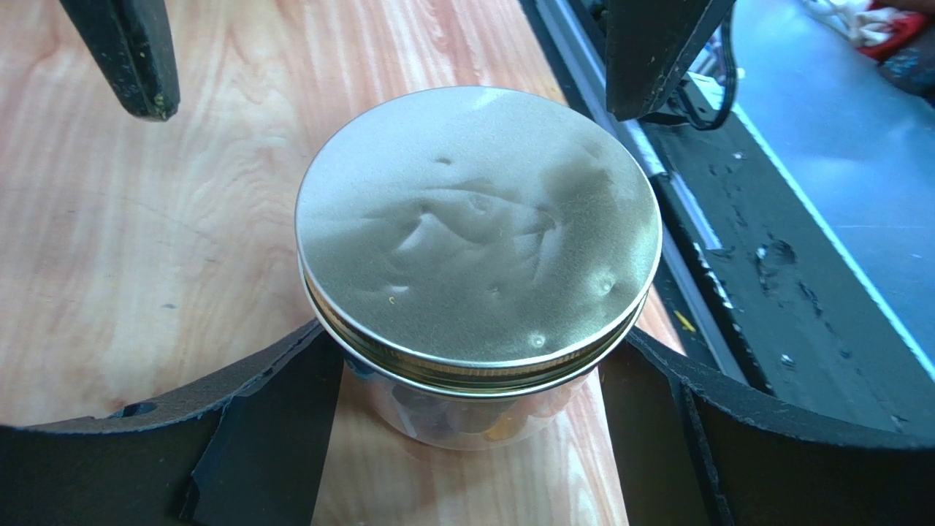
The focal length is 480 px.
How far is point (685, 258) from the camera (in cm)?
25.8
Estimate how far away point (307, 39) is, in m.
0.242
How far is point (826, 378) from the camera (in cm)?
22.8
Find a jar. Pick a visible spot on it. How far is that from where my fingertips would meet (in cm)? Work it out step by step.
Where the fingertips would meet: pixel (471, 328), depth ≈ 14.9 cm
Jar: pixel (478, 223), depth ≈ 10.1 cm
Ahead = object depth − fingertip depth = 10.1 − 14.9 = -4.8 cm
Right of the fingertips ≈ 0.2 cm
Down from the fingertips ≈ -2.8 cm
Distance = √(ahead² + right² + down²) = √((-4.8)² + 0.2² + (-2.8)²) = 5.6 cm
